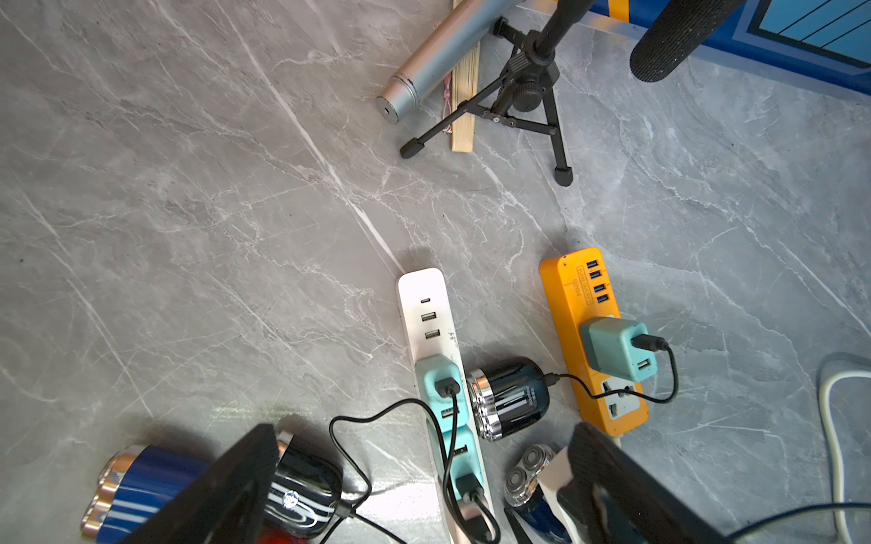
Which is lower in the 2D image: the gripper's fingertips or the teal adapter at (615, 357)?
The gripper's fingertips

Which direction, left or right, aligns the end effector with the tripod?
Right

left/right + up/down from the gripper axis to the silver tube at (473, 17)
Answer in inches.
Right 1.7in, up 6.0in

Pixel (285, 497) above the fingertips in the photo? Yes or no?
No

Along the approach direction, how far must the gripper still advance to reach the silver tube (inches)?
11.0in

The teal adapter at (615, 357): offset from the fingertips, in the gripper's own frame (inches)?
Right 5.9in, down 3.2in, forward 4.8in

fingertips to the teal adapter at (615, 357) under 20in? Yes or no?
Yes

